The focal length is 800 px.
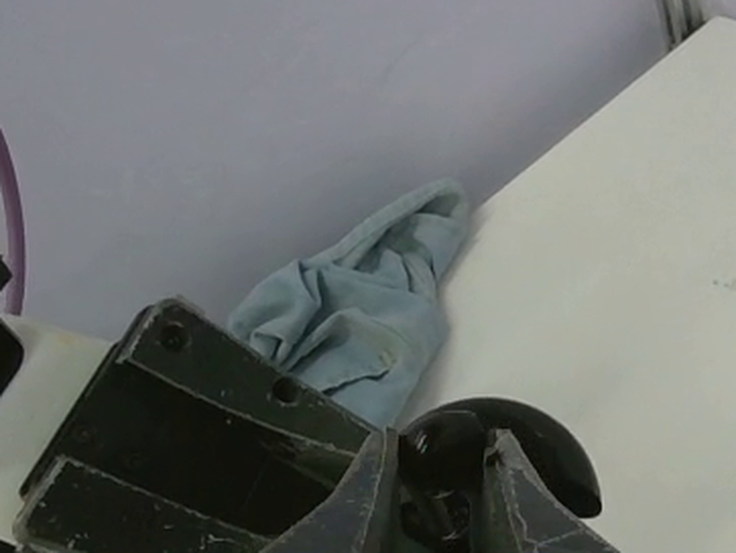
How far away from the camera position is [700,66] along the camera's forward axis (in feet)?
2.52

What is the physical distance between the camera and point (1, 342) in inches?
8.23

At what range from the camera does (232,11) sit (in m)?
0.65

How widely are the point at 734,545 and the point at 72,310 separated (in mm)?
542

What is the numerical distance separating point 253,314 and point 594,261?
0.964 ft

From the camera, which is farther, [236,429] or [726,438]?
[726,438]

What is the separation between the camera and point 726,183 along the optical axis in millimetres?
646

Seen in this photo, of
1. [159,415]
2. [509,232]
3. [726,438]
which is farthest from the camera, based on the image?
[509,232]

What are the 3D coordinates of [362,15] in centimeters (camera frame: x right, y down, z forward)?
(-0.2, -21.8, 69.6)

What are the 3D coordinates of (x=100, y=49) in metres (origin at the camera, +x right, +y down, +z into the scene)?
(-0.191, -0.162, 0.616)

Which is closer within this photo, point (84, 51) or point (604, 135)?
point (84, 51)

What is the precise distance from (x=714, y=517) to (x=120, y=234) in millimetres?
503

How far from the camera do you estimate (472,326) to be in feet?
2.19

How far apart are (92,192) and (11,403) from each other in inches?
18.47

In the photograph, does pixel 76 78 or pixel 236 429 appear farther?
pixel 76 78

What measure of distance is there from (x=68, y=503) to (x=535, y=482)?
0.12 meters

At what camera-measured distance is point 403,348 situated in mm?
629

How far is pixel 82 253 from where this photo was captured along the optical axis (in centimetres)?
67.2

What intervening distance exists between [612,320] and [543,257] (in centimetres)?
10.4

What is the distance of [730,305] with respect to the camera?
1.845 feet

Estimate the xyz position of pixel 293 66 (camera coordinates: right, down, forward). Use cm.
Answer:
(-5.9, -17.2, 68.6)

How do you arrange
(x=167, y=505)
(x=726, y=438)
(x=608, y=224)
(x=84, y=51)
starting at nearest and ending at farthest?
(x=167, y=505) < (x=726, y=438) < (x=84, y=51) < (x=608, y=224)

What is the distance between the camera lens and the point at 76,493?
7.41 inches
